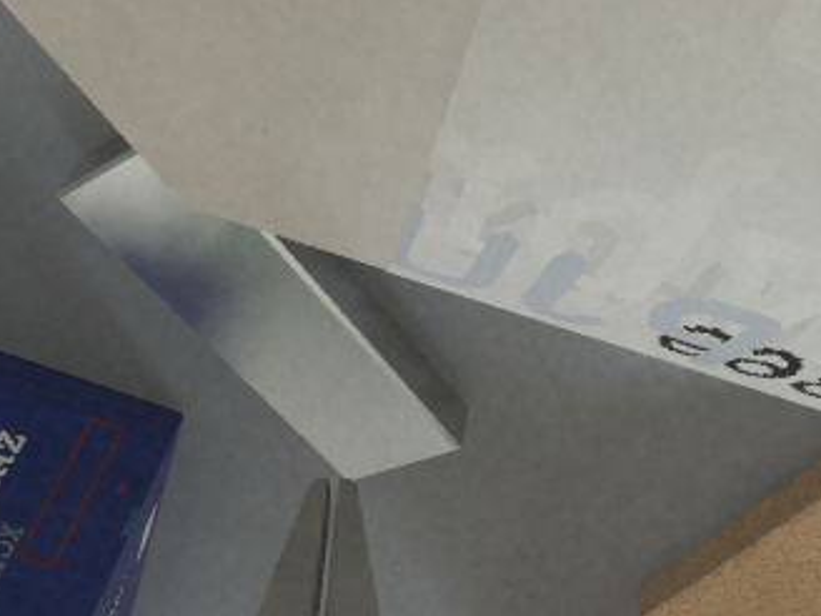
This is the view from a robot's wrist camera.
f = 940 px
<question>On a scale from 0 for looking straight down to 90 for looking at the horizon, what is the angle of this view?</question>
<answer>44°</answer>
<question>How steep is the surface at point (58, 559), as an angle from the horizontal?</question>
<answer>90°</answer>
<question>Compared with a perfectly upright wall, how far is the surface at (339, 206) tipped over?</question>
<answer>67°</answer>
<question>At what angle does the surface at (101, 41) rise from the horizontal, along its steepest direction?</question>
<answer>34°</answer>
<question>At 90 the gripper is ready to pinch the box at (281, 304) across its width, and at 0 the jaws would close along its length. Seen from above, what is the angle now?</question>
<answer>56°</answer>
